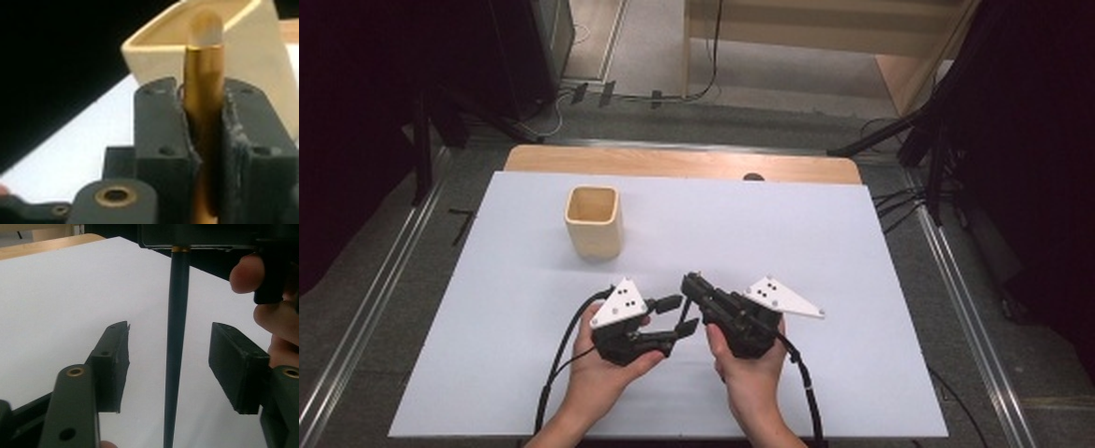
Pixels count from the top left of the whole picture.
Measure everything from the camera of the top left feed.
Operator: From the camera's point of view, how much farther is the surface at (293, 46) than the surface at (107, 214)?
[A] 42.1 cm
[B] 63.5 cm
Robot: [A]
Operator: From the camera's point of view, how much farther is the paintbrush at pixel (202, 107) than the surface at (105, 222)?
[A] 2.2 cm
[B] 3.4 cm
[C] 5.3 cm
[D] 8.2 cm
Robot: [B]
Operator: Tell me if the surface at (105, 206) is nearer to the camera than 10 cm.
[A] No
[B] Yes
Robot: [B]
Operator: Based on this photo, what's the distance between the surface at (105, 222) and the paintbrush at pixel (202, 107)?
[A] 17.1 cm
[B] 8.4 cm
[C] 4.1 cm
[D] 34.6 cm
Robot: [C]
